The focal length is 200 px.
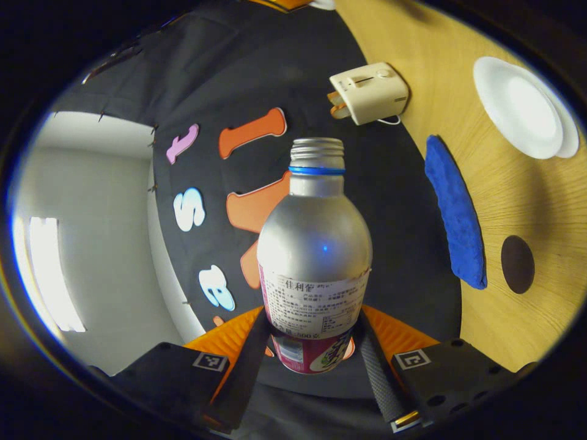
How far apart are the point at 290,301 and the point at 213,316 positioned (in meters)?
1.018

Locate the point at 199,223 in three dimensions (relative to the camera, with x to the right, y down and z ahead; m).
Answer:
(-0.418, 0.015, 0.793)

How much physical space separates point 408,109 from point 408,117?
34mm

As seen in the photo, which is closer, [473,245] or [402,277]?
[473,245]

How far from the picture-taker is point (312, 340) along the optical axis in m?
0.093

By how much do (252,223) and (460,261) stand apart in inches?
23.98

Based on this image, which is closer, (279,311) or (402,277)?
(279,311)

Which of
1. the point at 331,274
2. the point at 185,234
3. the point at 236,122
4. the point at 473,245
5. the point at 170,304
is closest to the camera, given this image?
the point at 331,274

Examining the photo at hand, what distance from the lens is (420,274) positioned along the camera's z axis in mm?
419

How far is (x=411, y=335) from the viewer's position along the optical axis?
7.4 cm

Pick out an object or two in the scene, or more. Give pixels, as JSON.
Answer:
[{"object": "silver water bottle", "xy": [313, 244]}]

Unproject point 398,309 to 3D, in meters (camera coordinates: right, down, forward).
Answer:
(0.288, 0.284, 0.432)

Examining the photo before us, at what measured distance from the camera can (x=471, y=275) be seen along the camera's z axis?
24.5 centimetres

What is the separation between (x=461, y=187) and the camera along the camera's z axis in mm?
255

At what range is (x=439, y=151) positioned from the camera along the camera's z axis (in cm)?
28.1

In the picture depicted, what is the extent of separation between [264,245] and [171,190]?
3.410ft

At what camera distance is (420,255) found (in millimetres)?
425

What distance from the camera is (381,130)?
497 millimetres
